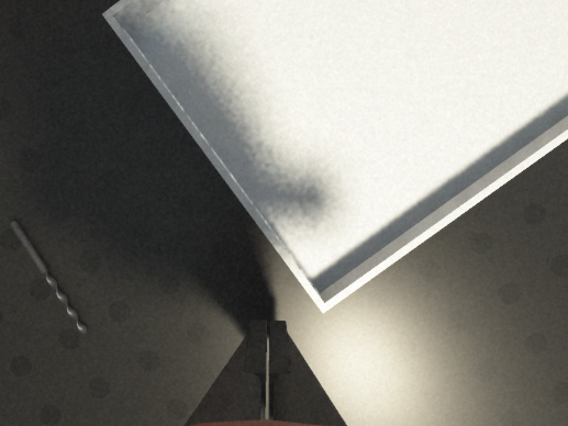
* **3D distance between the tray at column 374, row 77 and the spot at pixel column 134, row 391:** 6.6 inches.
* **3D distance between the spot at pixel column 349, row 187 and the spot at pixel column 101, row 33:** 4.8 inches.
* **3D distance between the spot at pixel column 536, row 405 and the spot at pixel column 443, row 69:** 5.9 inches.
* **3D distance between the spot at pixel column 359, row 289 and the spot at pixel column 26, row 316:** 5.7 inches.
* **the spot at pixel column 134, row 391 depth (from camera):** 5.7 inches.
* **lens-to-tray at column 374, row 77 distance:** 5.4 inches.
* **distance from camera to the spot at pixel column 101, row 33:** 5.2 inches.
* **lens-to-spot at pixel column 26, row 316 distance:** 5.5 inches.
